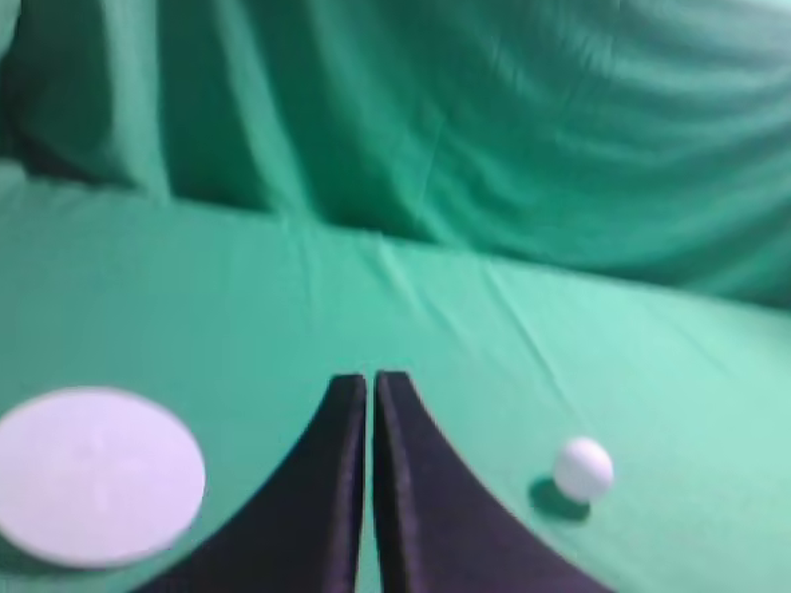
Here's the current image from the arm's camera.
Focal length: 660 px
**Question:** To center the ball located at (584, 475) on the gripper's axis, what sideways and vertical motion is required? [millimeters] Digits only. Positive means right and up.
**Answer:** (+142, -223)

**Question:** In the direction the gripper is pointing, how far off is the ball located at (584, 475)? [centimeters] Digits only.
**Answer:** 25.4

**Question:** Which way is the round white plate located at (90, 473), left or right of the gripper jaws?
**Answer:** left

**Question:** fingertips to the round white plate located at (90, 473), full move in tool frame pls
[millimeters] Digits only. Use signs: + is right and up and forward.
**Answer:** (-151, -170, +191)

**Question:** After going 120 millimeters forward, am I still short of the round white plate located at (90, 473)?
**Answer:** yes

